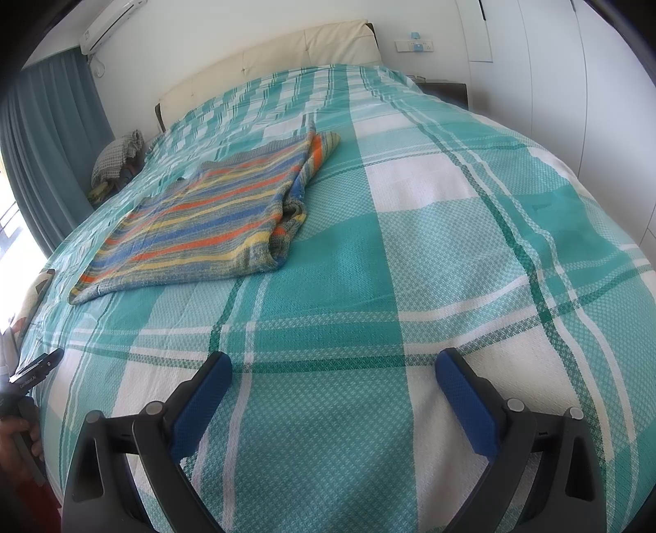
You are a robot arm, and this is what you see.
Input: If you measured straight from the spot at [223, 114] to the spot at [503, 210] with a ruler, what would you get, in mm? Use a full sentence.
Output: The actual distance between the spot at [223, 114] and the spot at [503, 210] is close to 1497 millimeters.
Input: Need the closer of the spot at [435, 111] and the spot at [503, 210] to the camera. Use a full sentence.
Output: For the spot at [435, 111] versus the spot at [503, 210], closer to the camera is the spot at [503, 210].
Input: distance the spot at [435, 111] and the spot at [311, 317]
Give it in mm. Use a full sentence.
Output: The vector from the spot at [435, 111] to the spot at [311, 317] has a length of 361 millimeters.
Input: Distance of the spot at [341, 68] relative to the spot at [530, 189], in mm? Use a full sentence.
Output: The 3D distance between the spot at [530, 189] and the spot at [341, 68] comes to 1468 millimeters.
